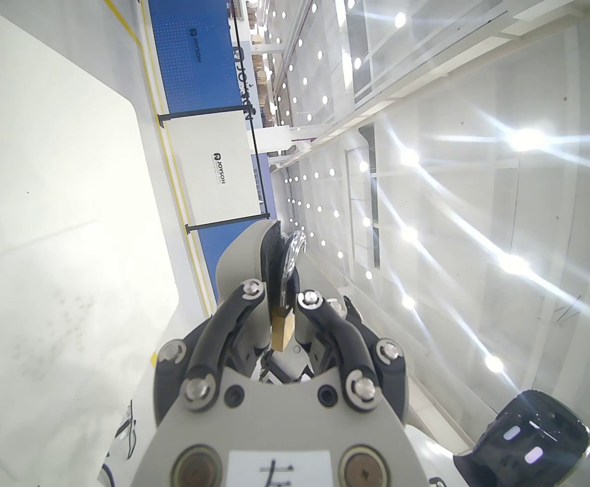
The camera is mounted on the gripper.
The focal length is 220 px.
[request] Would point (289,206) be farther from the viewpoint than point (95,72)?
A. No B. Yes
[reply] B
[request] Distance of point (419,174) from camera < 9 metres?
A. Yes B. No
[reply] A
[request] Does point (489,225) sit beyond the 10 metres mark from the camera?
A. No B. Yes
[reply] A
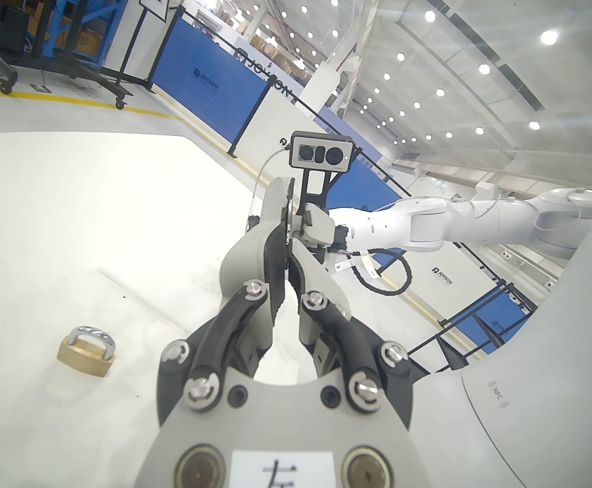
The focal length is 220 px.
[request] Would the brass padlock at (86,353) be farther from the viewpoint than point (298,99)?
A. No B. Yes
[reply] A
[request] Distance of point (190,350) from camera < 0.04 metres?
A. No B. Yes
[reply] A
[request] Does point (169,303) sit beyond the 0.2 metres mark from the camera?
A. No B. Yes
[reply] B
